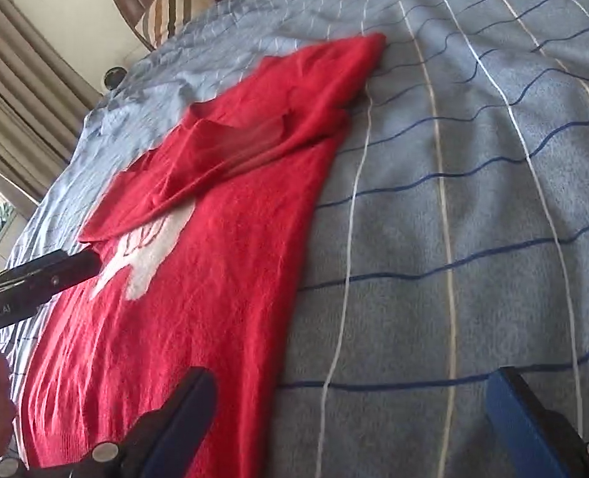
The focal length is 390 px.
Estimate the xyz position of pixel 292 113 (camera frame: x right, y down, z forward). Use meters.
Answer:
(-0.004, -0.106, 0.314)

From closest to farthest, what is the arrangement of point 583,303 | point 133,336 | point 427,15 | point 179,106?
point 583,303 → point 133,336 → point 427,15 → point 179,106

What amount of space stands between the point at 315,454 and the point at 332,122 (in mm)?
206

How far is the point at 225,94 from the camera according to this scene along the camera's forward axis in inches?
19.06

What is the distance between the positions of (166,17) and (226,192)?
1.81 m

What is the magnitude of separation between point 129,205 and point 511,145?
373 millimetres

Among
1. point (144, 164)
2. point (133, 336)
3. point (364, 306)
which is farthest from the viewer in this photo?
point (144, 164)

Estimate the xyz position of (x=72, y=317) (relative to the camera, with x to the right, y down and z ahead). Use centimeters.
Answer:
(-22.2, 7.1, 32.8)

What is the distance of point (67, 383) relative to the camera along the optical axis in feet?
0.84

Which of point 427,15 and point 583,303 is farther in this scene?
point 427,15

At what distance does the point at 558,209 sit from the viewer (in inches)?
5.27

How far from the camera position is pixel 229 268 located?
217 mm

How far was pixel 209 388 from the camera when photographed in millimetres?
105

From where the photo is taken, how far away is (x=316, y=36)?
0.44 meters

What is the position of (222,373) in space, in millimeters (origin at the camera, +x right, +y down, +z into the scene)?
(-36, 64, 174)

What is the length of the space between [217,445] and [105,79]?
93.46 inches

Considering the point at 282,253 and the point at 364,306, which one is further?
the point at 282,253

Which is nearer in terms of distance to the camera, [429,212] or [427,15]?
[429,212]

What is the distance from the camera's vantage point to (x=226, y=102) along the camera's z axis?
0.45m

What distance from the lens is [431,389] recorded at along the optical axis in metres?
0.12

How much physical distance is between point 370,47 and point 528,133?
191 mm

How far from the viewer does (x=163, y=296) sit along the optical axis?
0.798 ft

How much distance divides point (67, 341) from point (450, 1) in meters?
0.48
